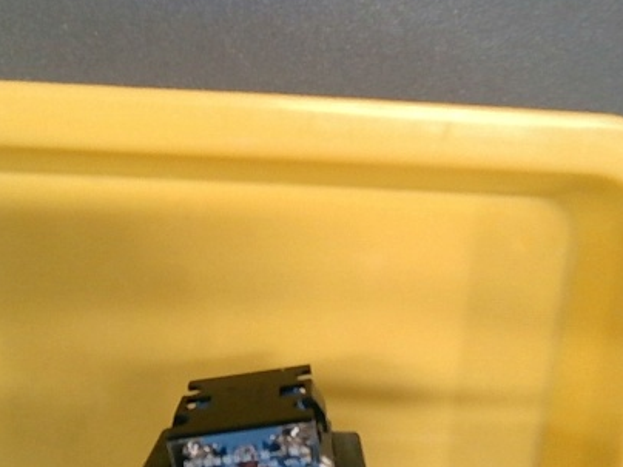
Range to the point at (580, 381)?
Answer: Roughly 0.182 m
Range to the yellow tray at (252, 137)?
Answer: Roughly 0.141 m
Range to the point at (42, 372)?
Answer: Roughly 0.173 m
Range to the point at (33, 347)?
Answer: Roughly 0.172 m
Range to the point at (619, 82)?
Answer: Roughly 0.176 m
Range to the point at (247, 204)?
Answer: Roughly 0.170 m
